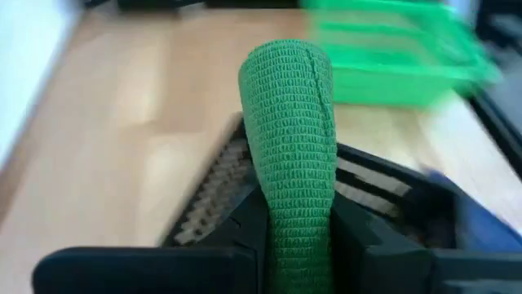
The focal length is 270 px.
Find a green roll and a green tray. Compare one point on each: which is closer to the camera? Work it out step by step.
Green roll: at (285, 73), depth ≈ 9.0 cm
Green tray: at (401, 47), depth ≈ 30.9 cm
Depths: 9.0 < 30.9
Closer to the camera: green roll
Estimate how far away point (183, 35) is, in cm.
30.5
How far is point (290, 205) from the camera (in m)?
0.082
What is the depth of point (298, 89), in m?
0.089
